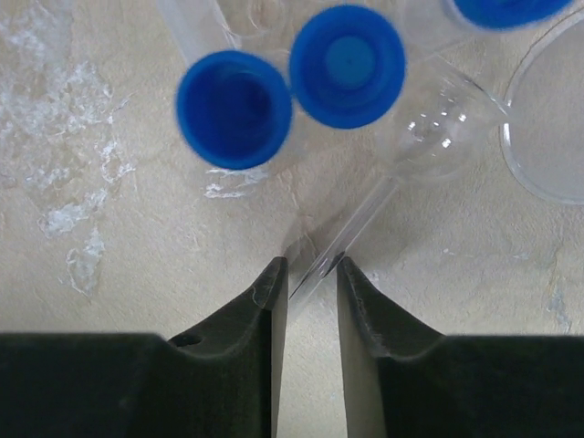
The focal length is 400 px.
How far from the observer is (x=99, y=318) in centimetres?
17.3

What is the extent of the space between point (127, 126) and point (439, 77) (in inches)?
4.12

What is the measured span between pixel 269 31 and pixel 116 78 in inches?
2.09

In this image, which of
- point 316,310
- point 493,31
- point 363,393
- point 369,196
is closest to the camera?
point 363,393

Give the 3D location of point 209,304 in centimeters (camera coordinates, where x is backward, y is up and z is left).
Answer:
(-16.5, -3.5, 3.4)

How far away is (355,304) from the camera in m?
0.095

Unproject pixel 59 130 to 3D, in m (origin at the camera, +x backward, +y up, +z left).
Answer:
(-0.142, 0.031, 0.080)

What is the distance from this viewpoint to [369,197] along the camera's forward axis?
139 mm

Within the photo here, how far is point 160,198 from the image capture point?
0.148m

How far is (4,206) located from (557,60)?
200 millimetres

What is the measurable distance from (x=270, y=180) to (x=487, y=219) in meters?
0.079

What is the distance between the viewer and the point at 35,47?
13.2 centimetres

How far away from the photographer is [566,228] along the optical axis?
0.445ft

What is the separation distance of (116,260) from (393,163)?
0.372 ft

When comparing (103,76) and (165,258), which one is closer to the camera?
(103,76)

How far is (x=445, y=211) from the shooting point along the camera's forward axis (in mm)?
138

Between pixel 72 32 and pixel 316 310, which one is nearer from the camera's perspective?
pixel 72 32

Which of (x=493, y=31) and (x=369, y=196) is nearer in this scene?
(x=493, y=31)

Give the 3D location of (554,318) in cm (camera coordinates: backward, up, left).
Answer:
(-15.0, -4.0, -10.5)

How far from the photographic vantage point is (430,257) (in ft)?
0.478

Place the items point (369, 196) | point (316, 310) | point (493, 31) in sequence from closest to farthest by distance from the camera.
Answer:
point (493, 31) → point (369, 196) → point (316, 310)

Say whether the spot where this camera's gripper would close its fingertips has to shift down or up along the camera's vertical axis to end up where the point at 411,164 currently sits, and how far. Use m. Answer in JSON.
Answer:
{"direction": "up", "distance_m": 0.036}

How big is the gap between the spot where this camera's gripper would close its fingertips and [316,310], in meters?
0.023

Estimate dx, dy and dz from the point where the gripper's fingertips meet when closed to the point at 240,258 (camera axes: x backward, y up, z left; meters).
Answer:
(-0.006, 0.002, 0.028)

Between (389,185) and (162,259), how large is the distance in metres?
0.091

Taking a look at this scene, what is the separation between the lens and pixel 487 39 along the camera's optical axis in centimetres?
11.6

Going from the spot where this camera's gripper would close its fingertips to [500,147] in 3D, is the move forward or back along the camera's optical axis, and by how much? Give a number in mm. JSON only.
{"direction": "back", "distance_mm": 22}
